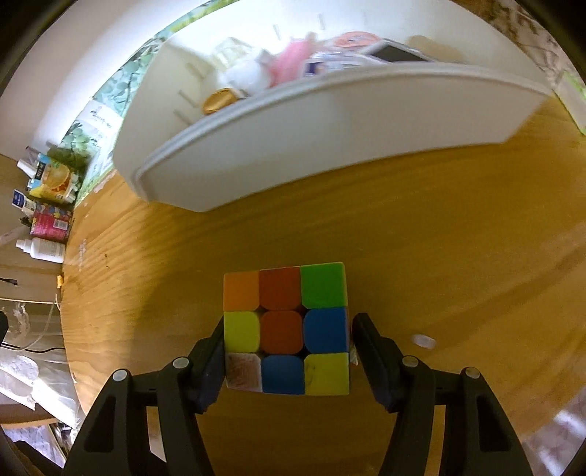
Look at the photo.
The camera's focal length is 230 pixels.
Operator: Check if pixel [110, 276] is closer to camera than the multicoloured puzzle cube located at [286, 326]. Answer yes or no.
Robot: no
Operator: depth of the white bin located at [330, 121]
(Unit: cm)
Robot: 9 cm
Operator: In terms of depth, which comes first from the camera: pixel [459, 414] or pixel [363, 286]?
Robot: pixel [459, 414]
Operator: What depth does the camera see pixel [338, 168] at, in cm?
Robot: 15 cm
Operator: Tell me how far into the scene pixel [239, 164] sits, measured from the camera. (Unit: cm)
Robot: 12 cm
